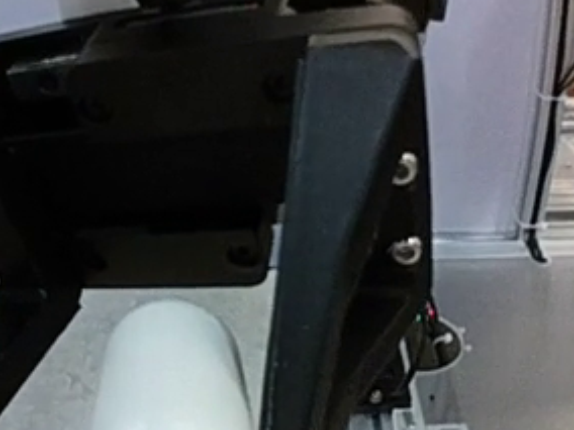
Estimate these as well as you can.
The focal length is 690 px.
(1) what is distance of point 281,172 to the camera
Solution: 15.6cm
(2) Please report the distance between the lens and point 463,346.
Solution: 70.9cm
(3) How far is point 118,420 from me, looking through this camera?
Solution: 8.7cm
(4) At what distance from the camera does point 57,380 appear?
Solution: 65.5cm
(5) Can you estimate how far point 443,166 is from point 285,374?
Solution: 78.6cm
(6) Does point 399,396 lie farther from the camera than point 285,374?
Solution: Yes
